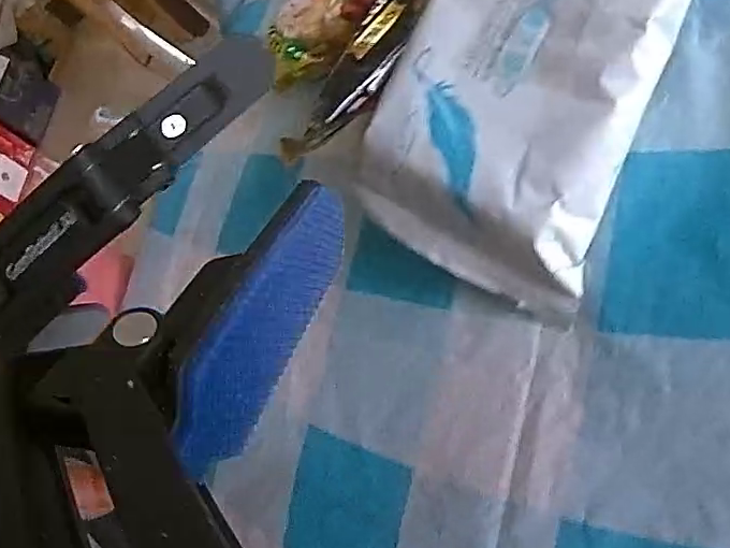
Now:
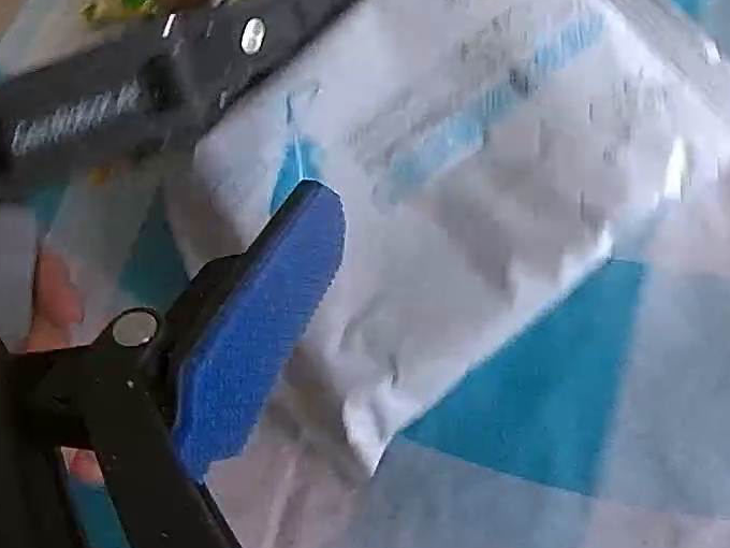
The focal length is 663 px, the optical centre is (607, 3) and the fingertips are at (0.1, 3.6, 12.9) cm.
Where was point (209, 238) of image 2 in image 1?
[395, 187]
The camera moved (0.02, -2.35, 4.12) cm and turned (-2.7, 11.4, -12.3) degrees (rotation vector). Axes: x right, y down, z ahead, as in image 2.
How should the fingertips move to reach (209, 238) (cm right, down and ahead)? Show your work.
Same point in image 1: (395, 187)
Lens distortion: too large to triangulate
Depth ~ 13.7 cm
Right of the camera ~ -10.0 cm
Down from the camera ~ 5.9 cm
Offset = (right, down, depth) - fingertips = (-10.0, 5.9, 13.7) - (0.1, 3.6, 12.9) = (-10.1, 2.3, 0.8) cm
Between the fingers? no
